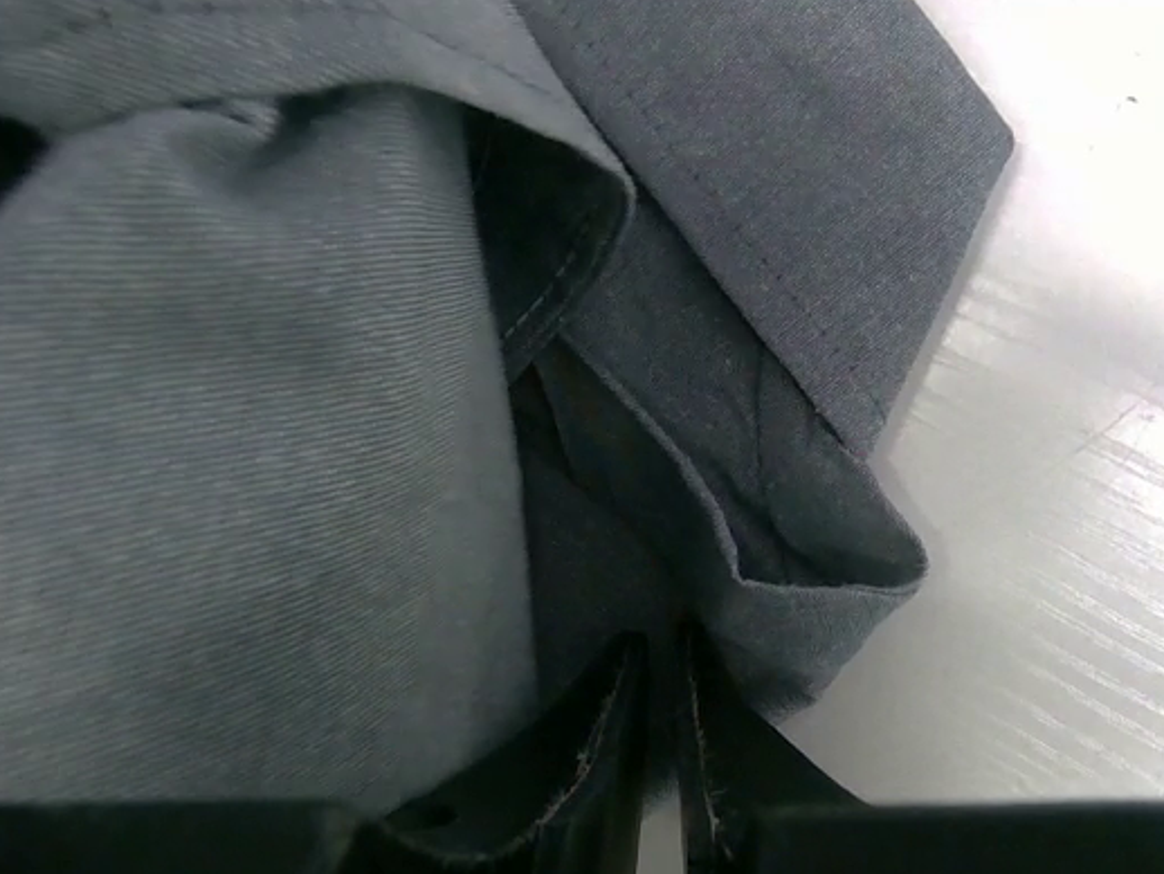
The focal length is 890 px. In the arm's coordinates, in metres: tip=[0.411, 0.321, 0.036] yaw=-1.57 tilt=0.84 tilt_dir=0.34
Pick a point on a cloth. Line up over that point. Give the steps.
Cloth: at (279, 562)
Where the gripper would land: (660, 649)
Gap right in the picture ~ -0.020 m
Gap up in the picture ~ 0.022 m
Picture right, in the arm's axes = (cos(yaw), sin(yaw)) = (cos(-1.57), sin(-1.57)) = (0.001, -1.000)
Picture up, in the arm's axes = (-sin(yaw), cos(yaw)) = (1.000, 0.001)
Move = gap right * picture right + gap up * picture up = -0.020 * (0.001, -1.000) + 0.022 * (1.000, 0.001) = (0.022, 0.020) m
Goal = tip + move = (0.411, 0.321) + (0.022, 0.020) = (0.433, 0.341) m
Length of the move = sqrt(0.022**2 + 0.020**2) = 0.030 m
Lined up already (within 0.02 m)? 0.030 >= 0.02, so no
